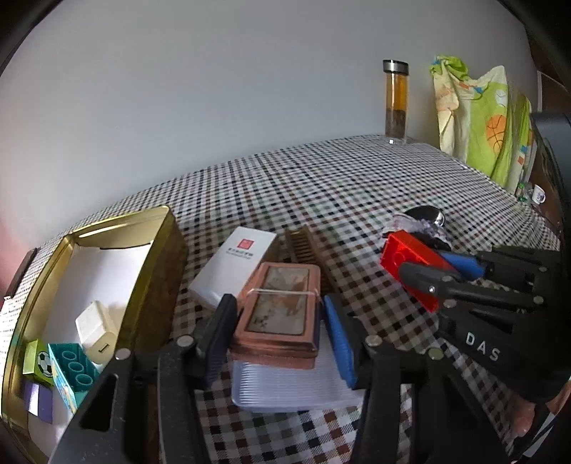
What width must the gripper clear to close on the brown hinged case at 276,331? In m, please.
0.038
